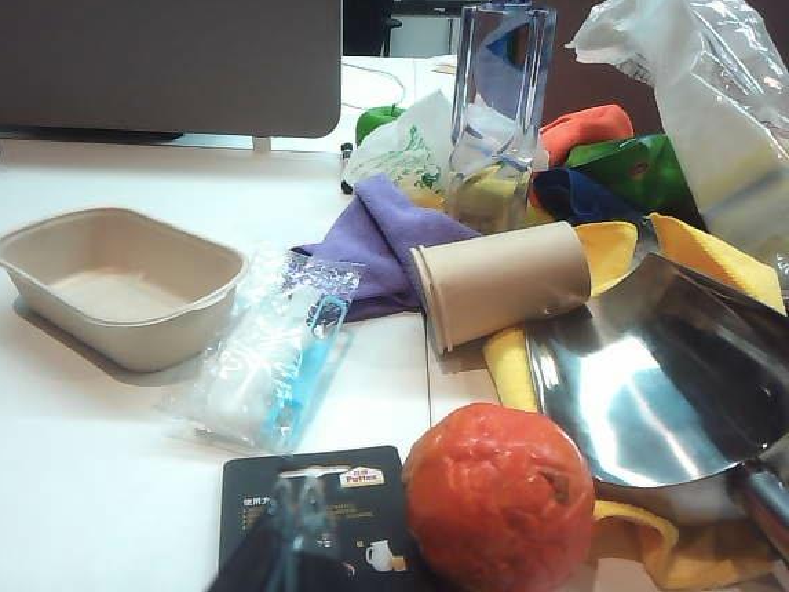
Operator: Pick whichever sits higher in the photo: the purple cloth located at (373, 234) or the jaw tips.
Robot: The purple cloth located at (373, 234).
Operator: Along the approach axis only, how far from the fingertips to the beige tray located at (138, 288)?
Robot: About 322 millimeters.
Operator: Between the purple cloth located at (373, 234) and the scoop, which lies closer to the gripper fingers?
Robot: The scoop.
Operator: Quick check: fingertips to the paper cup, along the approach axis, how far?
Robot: About 244 millimeters.
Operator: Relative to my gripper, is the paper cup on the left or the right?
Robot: Right.
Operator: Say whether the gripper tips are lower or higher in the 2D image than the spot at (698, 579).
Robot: Higher.
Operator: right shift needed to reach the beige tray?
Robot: No.
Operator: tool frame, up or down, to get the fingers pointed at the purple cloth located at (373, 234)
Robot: Down.
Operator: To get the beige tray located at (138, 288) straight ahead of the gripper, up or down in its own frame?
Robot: Down.
